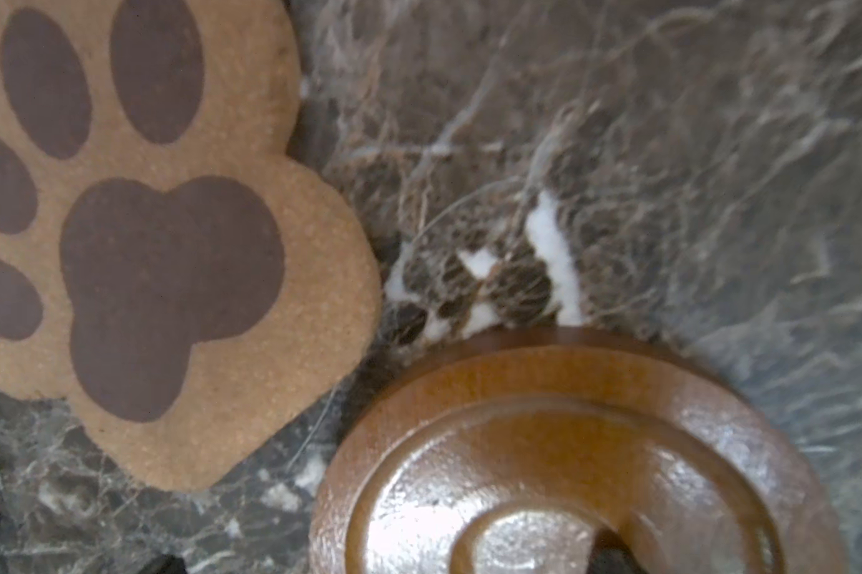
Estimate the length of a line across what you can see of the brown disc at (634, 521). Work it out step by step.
Physical size ≈ 10.5 cm
Opposite edges: (312, 521), (837, 521)
Apparent size = 837 - 312 = 525 px
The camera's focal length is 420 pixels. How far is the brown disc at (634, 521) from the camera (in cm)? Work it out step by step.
Depth = focal length · physical size / apparent size = 420 · 10.5 / 525 = 8.4 cm
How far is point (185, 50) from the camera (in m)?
0.077
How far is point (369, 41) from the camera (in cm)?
7.6
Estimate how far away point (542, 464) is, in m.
0.086
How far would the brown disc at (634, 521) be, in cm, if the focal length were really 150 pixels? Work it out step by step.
Depth = focal length · physical size / apparent size = 150 · 10.5 / 525 = 3.0 cm
